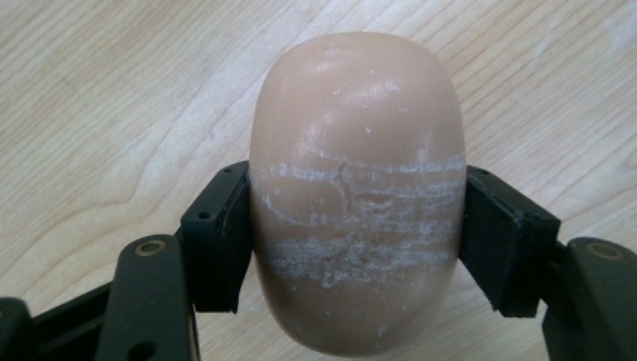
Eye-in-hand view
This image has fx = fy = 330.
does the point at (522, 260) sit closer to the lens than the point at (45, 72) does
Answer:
Yes.
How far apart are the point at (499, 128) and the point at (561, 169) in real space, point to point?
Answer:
Around 0.031 m.
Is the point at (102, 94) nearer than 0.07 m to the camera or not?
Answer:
No.
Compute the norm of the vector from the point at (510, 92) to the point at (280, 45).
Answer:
Around 0.091 m.
